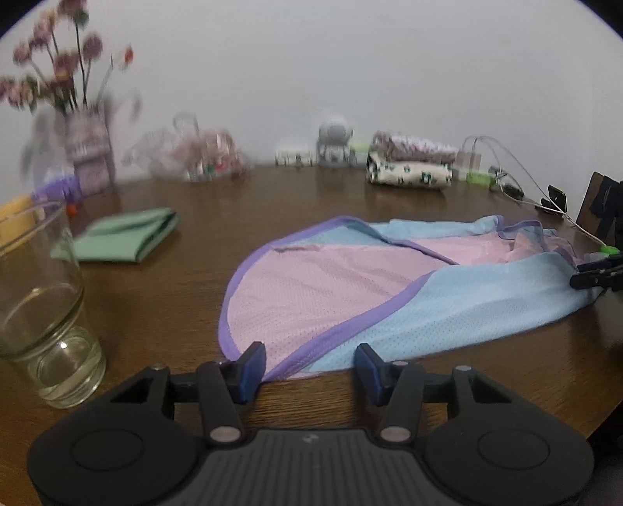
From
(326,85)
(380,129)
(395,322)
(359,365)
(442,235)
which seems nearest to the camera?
(359,365)

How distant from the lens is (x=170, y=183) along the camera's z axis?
0.550 meters

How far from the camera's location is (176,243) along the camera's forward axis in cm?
30.4

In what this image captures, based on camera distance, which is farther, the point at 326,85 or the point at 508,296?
the point at 326,85

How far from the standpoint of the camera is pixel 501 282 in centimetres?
23.3

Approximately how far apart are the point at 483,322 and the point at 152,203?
0.511 metres

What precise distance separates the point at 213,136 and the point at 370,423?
60.5cm

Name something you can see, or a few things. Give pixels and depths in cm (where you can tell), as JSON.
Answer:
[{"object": "vase", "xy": [87, 155], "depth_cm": 52.2}, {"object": "drinking glass", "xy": [43, 311]}, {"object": "brown desk", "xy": [163, 296], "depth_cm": 22.1}, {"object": "folded green cloth", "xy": [120, 241], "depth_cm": 27.4}]

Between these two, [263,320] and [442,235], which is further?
[442,235]

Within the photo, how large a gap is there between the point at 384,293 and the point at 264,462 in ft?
0.638

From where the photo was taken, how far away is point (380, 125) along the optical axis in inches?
28.11

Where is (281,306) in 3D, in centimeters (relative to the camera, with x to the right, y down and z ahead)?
(-2.2, 1.8, 21.0)

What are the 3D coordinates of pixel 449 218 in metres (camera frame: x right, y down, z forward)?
(0.215, -0.099, 0.406)

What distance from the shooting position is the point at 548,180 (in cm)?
84.6

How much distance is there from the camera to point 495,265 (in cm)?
24.7

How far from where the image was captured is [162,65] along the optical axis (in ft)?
1.726

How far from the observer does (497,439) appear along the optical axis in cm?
5.0

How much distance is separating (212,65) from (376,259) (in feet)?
2.246
